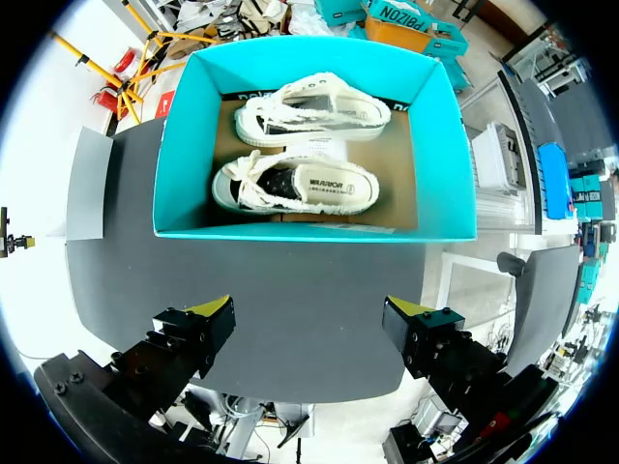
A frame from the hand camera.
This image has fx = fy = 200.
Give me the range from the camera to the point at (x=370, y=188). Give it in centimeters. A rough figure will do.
30 centimeters

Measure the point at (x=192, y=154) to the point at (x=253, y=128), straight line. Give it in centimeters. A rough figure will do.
11 centimeters

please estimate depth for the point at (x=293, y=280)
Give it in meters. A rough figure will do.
0.35 meters

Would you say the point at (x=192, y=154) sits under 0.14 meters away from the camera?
no

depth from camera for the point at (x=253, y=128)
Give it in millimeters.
292 millimeters

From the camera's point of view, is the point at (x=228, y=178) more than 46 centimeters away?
no

